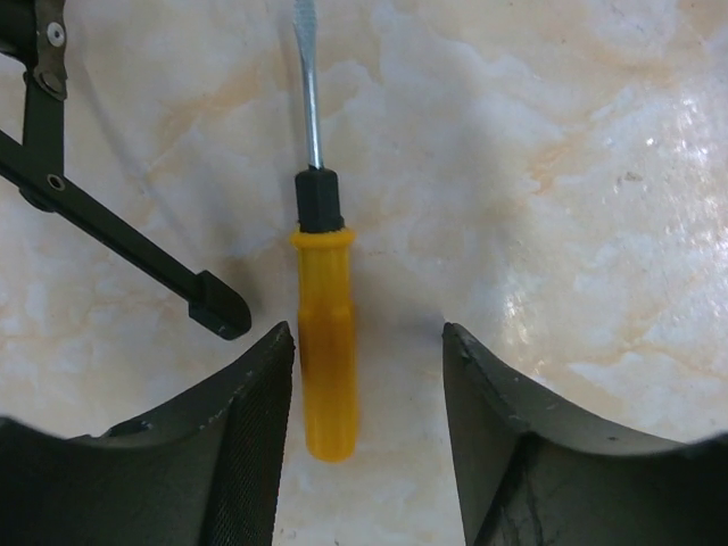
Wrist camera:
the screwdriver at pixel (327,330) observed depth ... 0.141 meters.
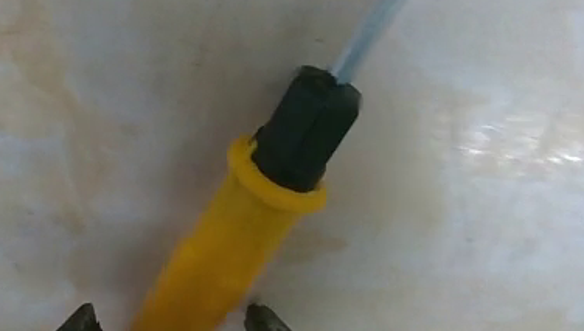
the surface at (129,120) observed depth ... 0.129 meters.
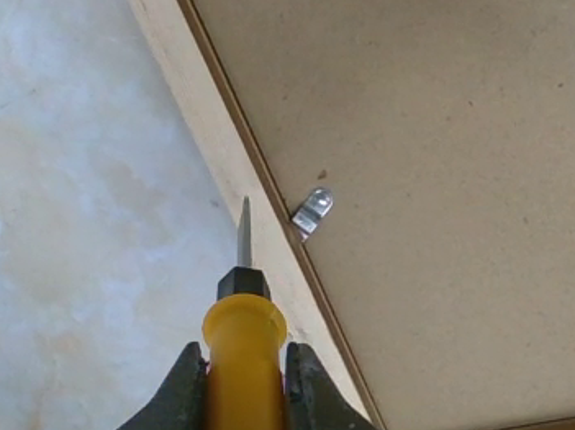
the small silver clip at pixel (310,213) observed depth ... 0.236 meters.
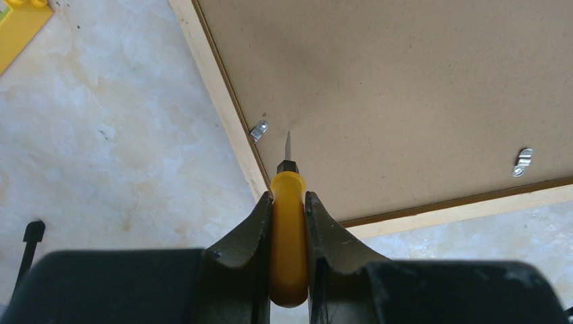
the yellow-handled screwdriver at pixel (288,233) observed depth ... 0.112 meters.
